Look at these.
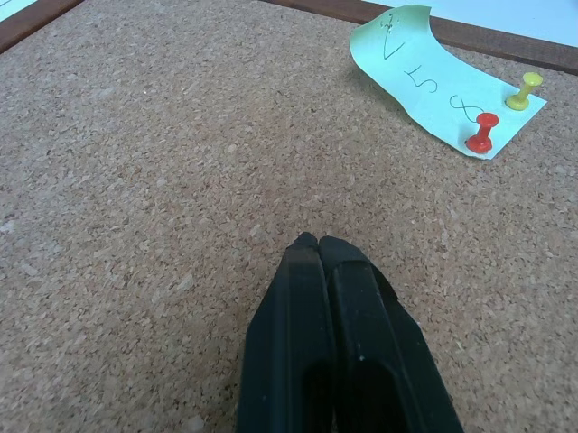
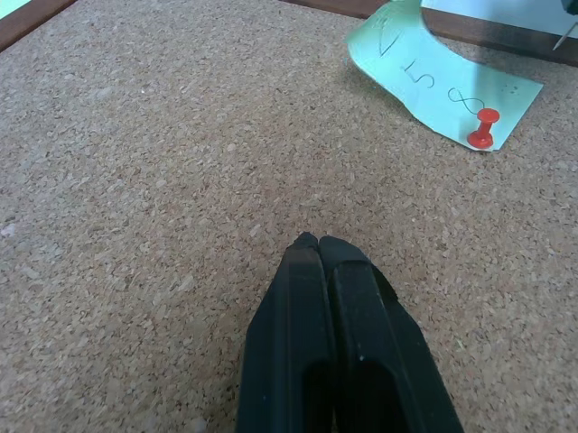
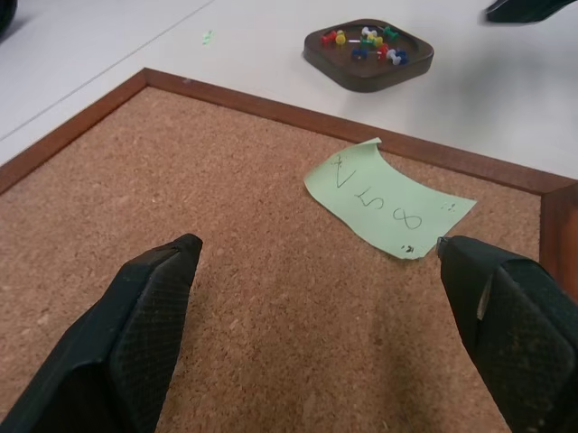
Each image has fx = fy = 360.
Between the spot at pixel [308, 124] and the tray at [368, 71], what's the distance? About 84 mm, straight-line.
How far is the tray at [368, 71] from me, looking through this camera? 267 mm, roughly.
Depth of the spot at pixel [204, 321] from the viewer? Roughly 140 mm.
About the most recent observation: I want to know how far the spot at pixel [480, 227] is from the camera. 170 mm from the camera.
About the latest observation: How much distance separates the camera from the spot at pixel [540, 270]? The depth is 69 mm.
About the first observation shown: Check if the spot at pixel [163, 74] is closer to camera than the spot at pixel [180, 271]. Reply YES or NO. NO
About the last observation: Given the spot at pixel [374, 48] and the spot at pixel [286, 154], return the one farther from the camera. The spot at pixel [374, 48] is the farther one.
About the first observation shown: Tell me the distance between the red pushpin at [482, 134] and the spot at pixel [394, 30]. ~59 mm
